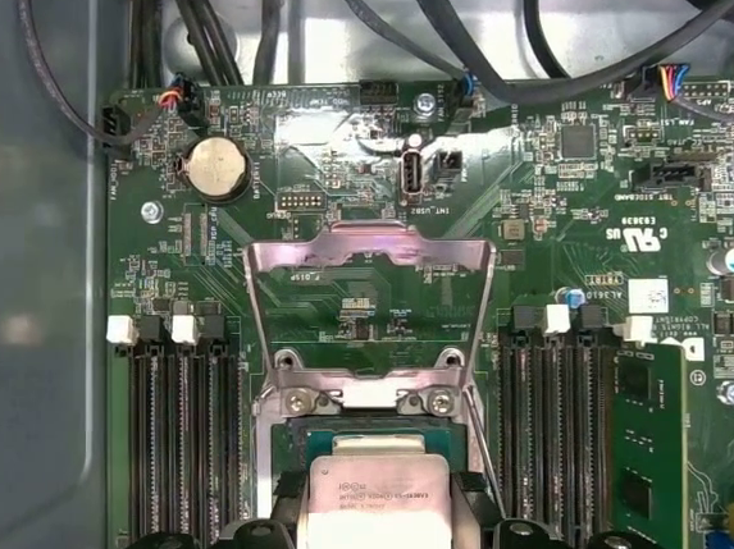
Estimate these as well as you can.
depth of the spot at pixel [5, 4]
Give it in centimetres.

13.0

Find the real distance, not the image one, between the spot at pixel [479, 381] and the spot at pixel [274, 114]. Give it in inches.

4.5

